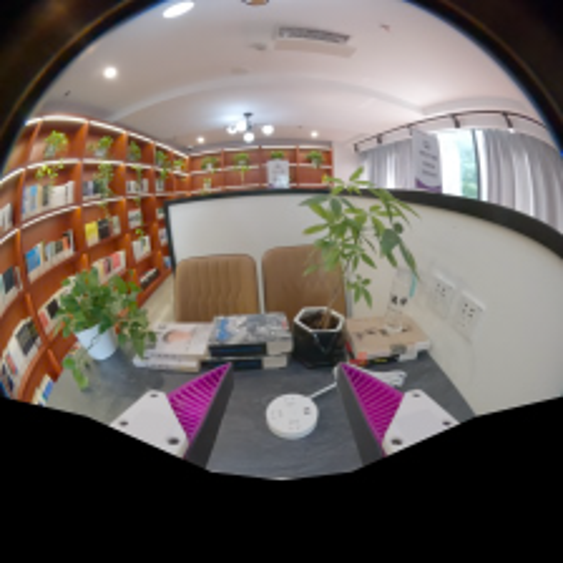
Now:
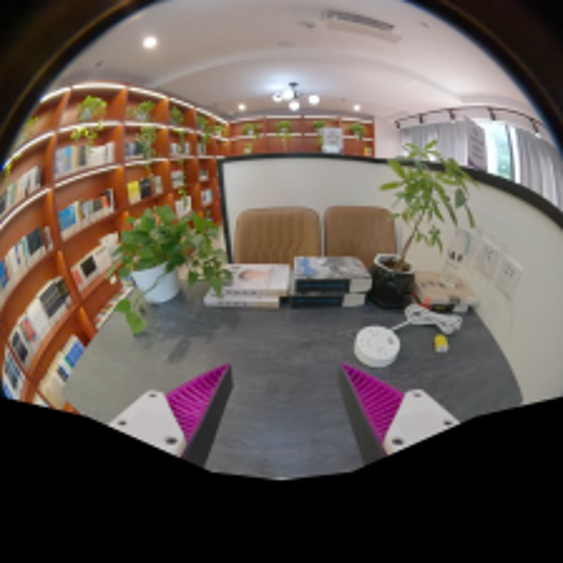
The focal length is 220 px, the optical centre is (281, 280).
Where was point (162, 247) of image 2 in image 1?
[91, 311]
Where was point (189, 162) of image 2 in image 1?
[147, 200]
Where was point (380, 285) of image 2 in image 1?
[305, 343]
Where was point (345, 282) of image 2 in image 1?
[262, 346]
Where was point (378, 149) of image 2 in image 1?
[336, 176]
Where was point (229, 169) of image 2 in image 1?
[176, 212]
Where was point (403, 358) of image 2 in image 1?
[324, 427]
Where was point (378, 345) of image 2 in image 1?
[291, 417]
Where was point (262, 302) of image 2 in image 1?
[182, 366]
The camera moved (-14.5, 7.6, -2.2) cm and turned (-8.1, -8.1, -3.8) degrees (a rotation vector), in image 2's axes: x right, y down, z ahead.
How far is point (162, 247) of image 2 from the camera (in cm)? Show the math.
Match in image 1: (91, 311)
Lens distortion: too large to triangulate
Depth ≈ 52.1 cm
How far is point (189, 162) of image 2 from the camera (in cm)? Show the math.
Match in image 1: (147, 200)
Lens distortion: too large to triangulate
Depth ≈ 273.8 cm
